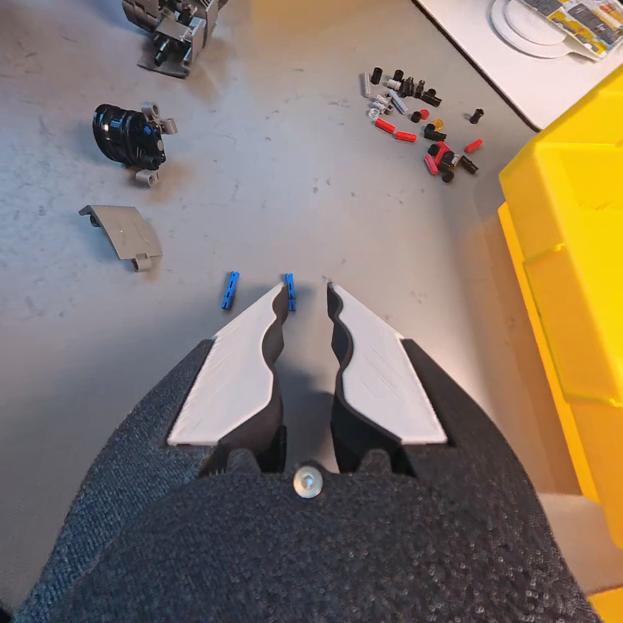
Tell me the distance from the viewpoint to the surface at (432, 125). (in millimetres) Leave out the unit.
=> 207
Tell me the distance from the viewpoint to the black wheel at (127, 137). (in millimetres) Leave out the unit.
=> 153
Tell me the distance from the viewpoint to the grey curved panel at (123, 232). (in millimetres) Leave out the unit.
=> 148
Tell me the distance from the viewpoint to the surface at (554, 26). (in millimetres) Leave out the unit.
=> 244
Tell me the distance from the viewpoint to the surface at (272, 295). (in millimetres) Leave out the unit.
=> 120
